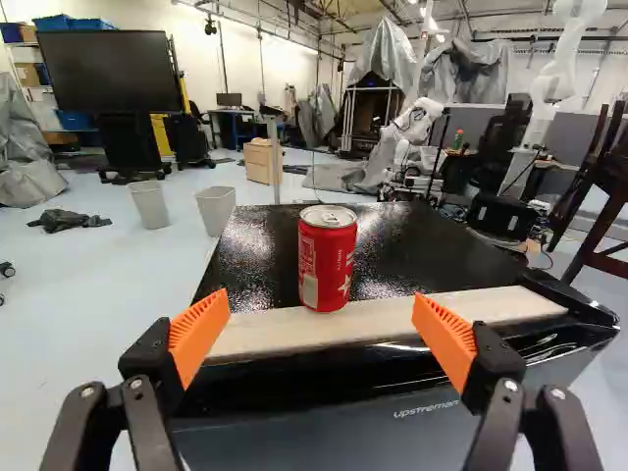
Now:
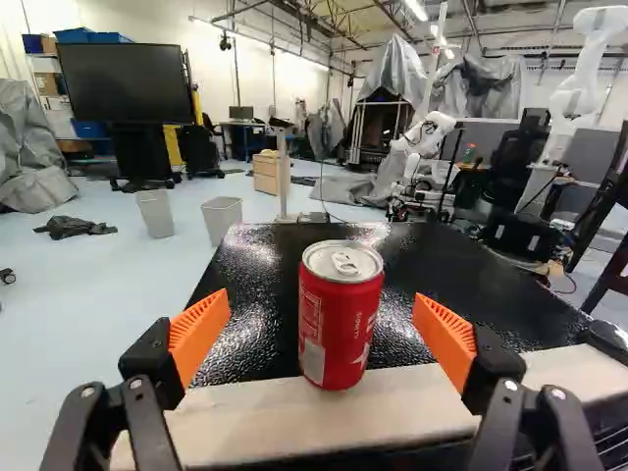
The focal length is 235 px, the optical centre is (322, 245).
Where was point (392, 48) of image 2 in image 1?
[381, 31]
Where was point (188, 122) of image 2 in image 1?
[176, 110]
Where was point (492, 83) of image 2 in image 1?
[480, 68]
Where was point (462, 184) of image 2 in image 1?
[450, 170]
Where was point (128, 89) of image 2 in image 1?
[113, 78]
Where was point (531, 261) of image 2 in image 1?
[511, 240]
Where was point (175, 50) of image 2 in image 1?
[160, 36]
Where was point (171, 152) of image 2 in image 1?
[159, 142]
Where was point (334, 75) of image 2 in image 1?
[323, 59]
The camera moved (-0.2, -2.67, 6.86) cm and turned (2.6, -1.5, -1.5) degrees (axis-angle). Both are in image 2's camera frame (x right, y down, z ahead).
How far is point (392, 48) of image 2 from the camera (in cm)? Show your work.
In image 1: (381, 31)
Lens distortion: small
With the camera's turn undone = (381, 31) rotated by (-2.6, 1.5, 1.5) degrees = (390, 50)
Disparity in x = 390 - 392 = -2 px, too small to triangulate
Depth: about 422.9 cm
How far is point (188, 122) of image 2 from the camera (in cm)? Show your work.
In image 1: (176, 110)
Lens distortion: small
With the camera's turn undone = (176, 110) rotated by (-2.6, 1.5, 1.5) degrees = (191, 122)
Disparity in x = 191 - 188 = 3 px, too small to triangulate
Depth: about 303.8 cm
